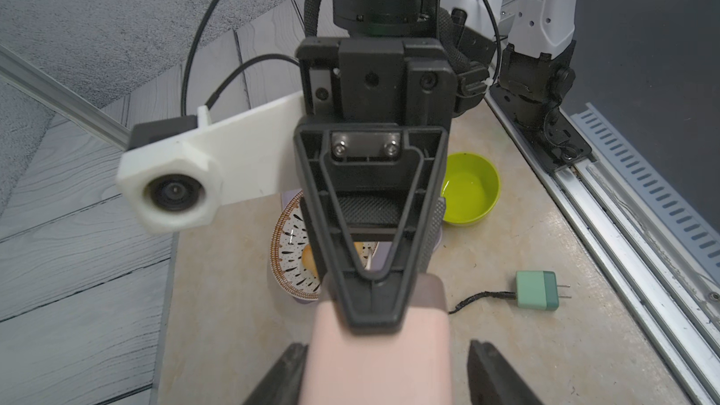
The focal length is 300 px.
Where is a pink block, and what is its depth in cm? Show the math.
Pixel: (374, 388)
Endpoints: (308, 352), (450, 352)
Size in pixels = 450 - 308 = 142 px
Physical size: about 3.8 cm
Depth = focal length * physical size / size in pixels = 300 * 3.8 / 142 = 8.0 cm
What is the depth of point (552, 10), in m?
0.336
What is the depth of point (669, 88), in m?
0.452
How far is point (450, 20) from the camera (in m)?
0.221
